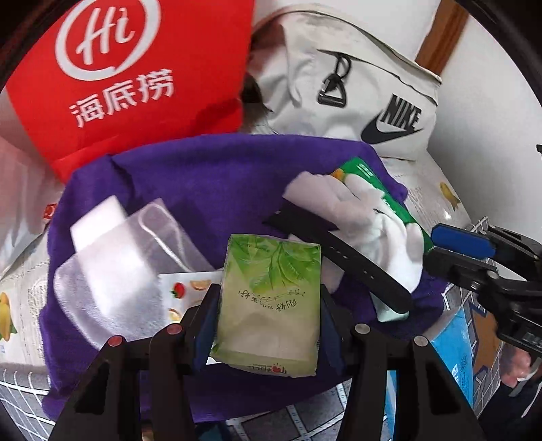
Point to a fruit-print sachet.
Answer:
(183, 288)

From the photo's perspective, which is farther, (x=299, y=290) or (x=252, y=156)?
(x=252, y=156)

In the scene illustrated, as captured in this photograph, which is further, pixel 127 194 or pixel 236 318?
pixel 127 194

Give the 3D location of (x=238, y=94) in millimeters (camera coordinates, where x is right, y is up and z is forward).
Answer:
(-27, 132, 161)

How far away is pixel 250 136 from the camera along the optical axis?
0.593 ft

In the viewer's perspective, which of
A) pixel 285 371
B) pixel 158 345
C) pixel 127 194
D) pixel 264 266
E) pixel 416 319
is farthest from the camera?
pixel 127 194

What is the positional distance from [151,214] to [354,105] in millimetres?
221

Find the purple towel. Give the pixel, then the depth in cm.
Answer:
(210, 176), 18.7 cm

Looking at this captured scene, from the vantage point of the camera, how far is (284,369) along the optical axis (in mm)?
85

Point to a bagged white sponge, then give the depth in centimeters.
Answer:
[112, 248], 11.2 centimeters

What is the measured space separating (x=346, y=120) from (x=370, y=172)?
6.4 centimetres

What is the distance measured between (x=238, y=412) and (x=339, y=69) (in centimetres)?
30.1

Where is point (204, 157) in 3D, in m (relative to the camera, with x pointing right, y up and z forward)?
(-0.059, 0.073, 0.178)

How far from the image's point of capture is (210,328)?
8.7cm

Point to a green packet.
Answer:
(369, 176)

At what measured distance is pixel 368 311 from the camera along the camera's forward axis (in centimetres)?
15.1

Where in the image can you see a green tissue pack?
(271, 271)

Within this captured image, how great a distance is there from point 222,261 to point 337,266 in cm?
8.7

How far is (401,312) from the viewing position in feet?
0.380

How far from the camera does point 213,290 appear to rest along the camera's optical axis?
104 mm

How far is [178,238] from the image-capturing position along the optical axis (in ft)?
0.419

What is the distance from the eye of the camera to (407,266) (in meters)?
0.125

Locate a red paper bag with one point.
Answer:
(136, 68)
